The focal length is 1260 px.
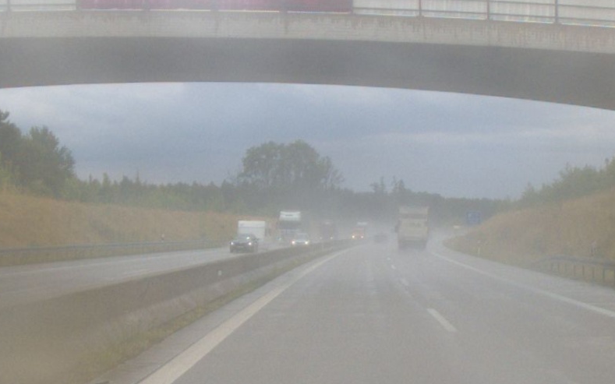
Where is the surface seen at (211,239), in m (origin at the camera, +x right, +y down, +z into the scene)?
(-2.27, 1.09, 30.22)

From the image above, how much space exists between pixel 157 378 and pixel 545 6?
25.9 meters

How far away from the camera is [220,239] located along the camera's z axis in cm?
2995

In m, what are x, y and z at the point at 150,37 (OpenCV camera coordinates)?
(-4.50, -4.23, 36.66)

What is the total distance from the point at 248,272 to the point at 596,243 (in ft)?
60.5

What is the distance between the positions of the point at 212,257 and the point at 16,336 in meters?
18.2

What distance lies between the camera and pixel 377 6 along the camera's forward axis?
3658 centimetres

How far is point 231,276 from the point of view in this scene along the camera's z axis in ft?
98.5

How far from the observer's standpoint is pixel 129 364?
14.8 metres

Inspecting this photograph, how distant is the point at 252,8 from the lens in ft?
120

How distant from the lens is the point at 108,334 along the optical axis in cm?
1577

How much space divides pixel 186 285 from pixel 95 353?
51.1ft

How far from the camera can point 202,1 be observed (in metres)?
36.7

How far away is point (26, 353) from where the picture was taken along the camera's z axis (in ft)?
39.9

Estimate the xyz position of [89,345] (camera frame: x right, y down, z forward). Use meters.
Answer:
(-2.47, 1.66, 14.40)

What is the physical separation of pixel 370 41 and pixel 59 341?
24037 millimetres

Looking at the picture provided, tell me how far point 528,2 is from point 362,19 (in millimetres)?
4862

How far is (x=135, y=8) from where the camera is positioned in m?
37.0
